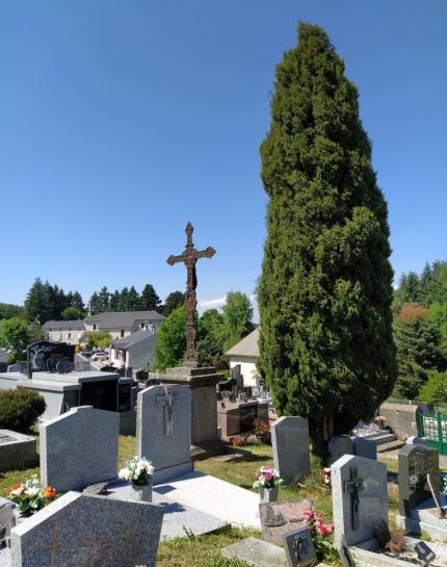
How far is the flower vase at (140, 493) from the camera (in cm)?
624.6
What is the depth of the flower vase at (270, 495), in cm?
672.3
